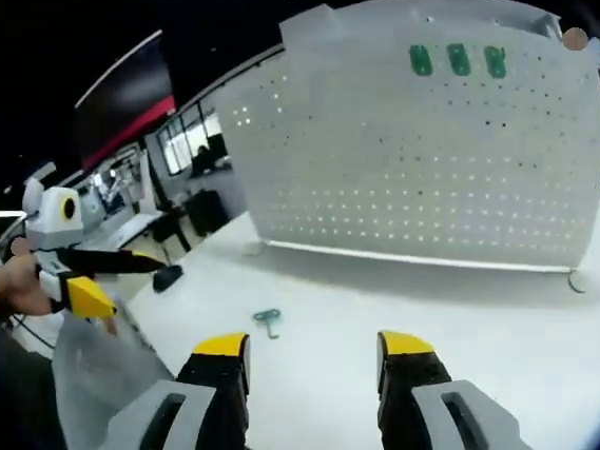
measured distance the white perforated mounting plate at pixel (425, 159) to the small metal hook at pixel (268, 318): 12.8 in.
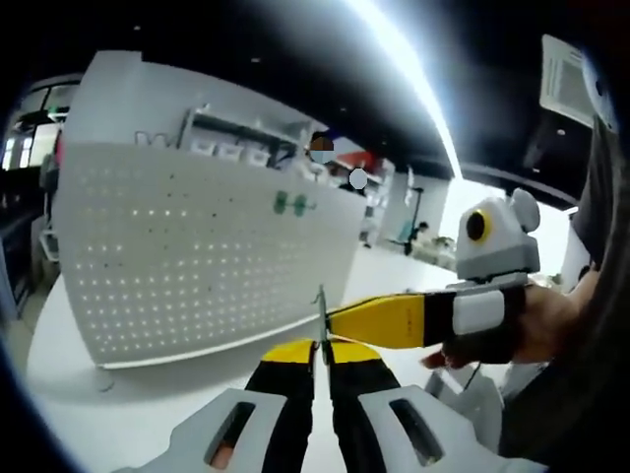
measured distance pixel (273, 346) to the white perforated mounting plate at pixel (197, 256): 10.6 in.
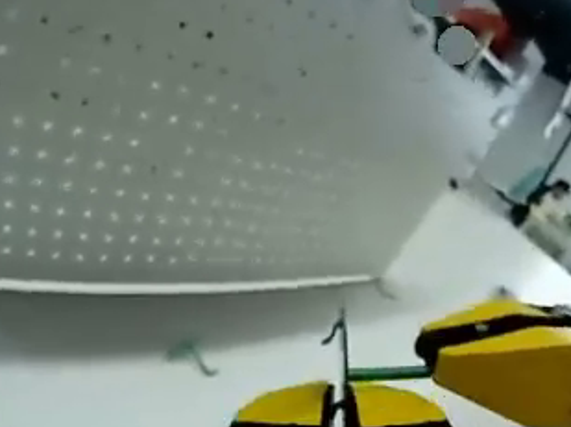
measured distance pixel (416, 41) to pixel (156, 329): 16.5 in.
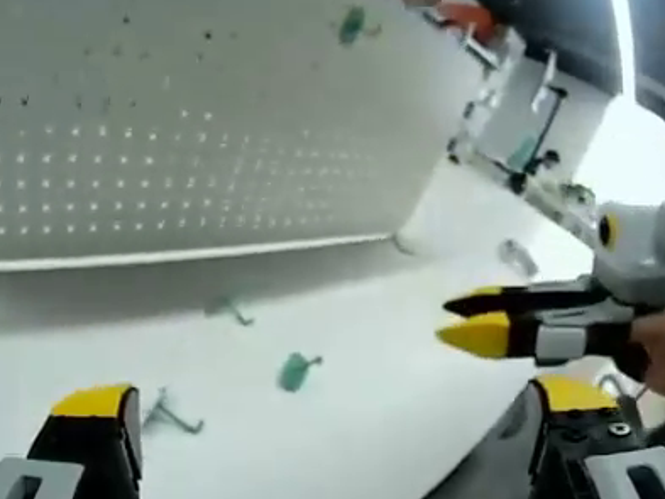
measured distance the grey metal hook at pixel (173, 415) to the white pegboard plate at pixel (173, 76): 11.3 in.
